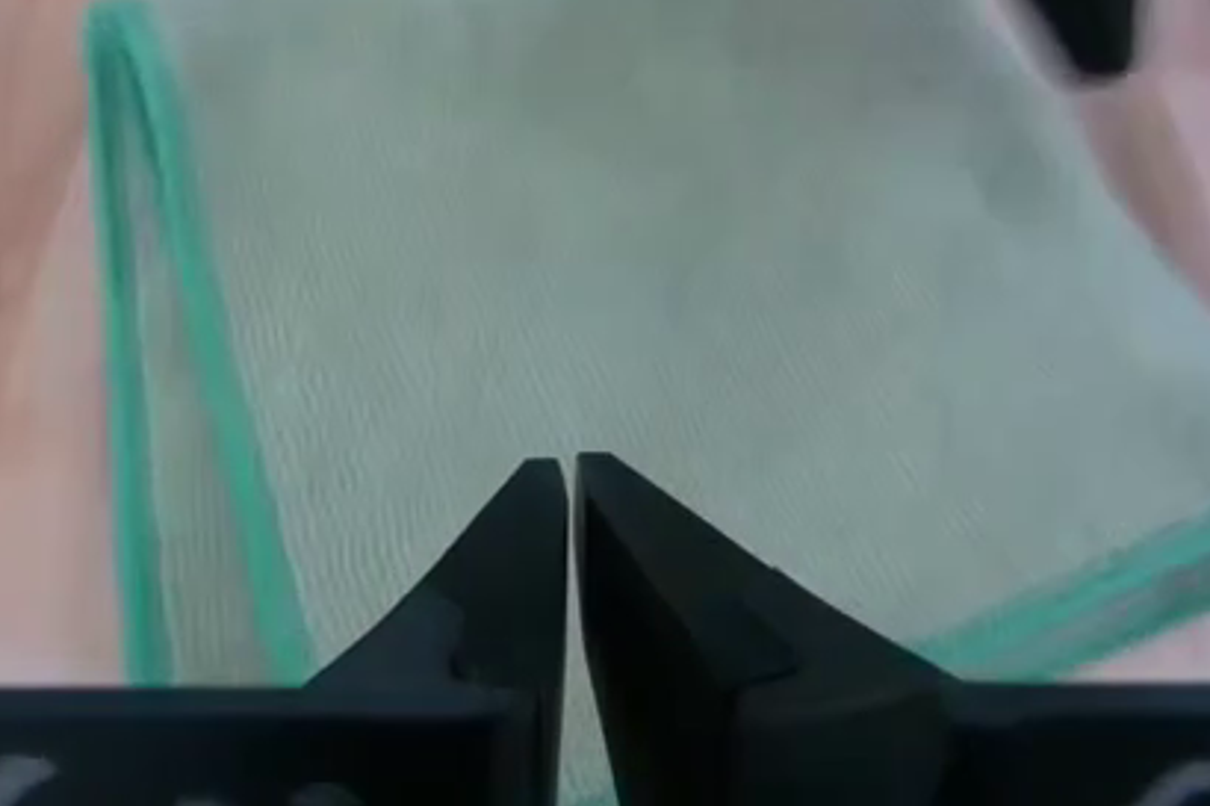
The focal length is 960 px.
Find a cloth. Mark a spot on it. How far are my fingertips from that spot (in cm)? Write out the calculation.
Where the fingertips would meet: pixel (563, 498), depth ≈ 11.0 cm
Cloth: pixel (647, 234), depth ≈ 20.6 cm
Forward = object depth - fingertip depth = 20.6 - 11.0 = 9.6 cm
Right of the fingertips ≈ 2.7 cm
Down from the fingertips ≈ -4.0 cm
Total distance = √(forward² + right² + down²) = √(9.6² + 2.7² + (-4.0)²) = 10.7 cm
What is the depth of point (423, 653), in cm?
6.2
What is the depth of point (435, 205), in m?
0.203
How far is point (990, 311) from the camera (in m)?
0.208
